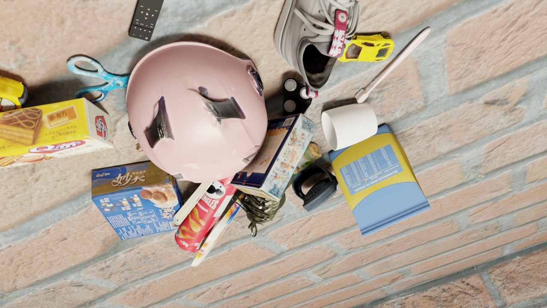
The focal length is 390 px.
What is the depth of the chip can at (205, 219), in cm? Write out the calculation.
Edges: (230, 177), (181, 248)
True size parallel to the image plane ≈ 18.9 cm
Size in pixels = √((230 - 181)² + (248 - 177)²) = 86 px
Depth = focal length × true size / size in pixels = 390 × 18.9 / 86 = 85.7 cm
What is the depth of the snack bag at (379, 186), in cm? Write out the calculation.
Edges: (360, 141), (397, 222)
True size parallel to the image plane ≈ 19.7 cm
Size in pixels = √((397 - 360)² + (222 - 141)²) = 89 px
Depth = focal length × true size / size in pixels = 390 × 19.7 / 89 = 86.3 cm
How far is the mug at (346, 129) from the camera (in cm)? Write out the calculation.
Edges: (323, 132), (376, 116)
True size parallel to the image plane ≈ 11.2 cm
Size in pixels = √((376 - 323)² + (132 - 116)²) = 55 px
Depth = focal length × true size / size in pixels = 390 × 11.2 / 55 = 79.4 cm
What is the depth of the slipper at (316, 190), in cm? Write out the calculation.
Edges: (298, 196), (331, 173)
True size parallel to the image plane ≈ 9.3 cm
Size in pixels = √((331 - 298)² + (196 - 173)²) = 40 px
Depth = focal length × true size / size in pixels = 390 × 9.3 / 40 = 90.7 cm
